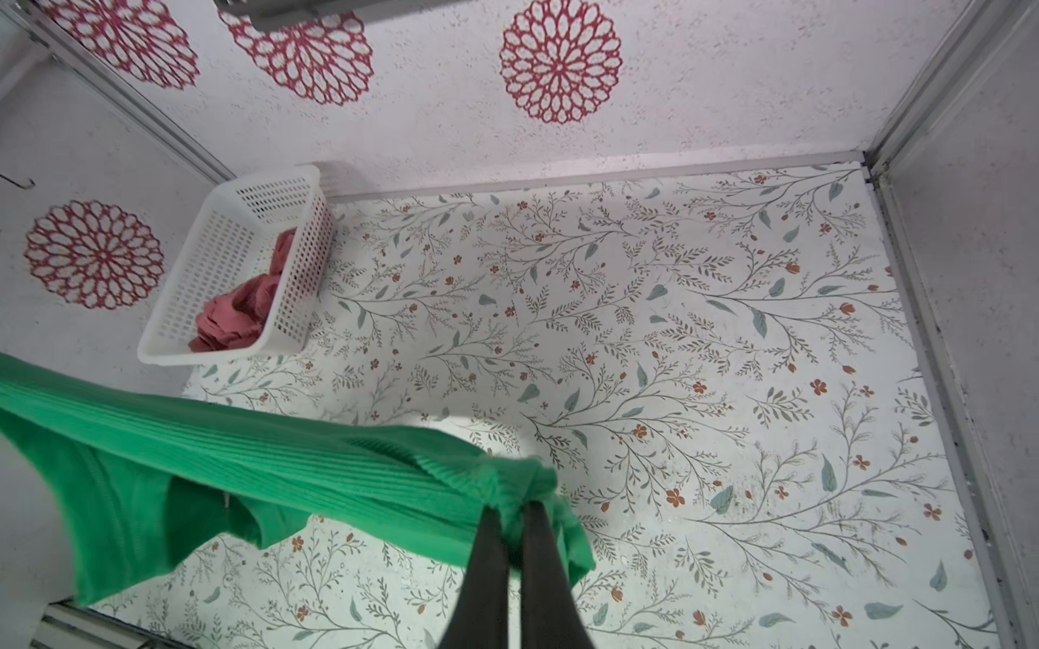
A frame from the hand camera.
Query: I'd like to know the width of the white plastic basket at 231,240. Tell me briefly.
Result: 0.26m or so.
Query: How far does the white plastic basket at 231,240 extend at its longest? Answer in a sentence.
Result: I make the white plastic basket at 231,240 about 0.36m.
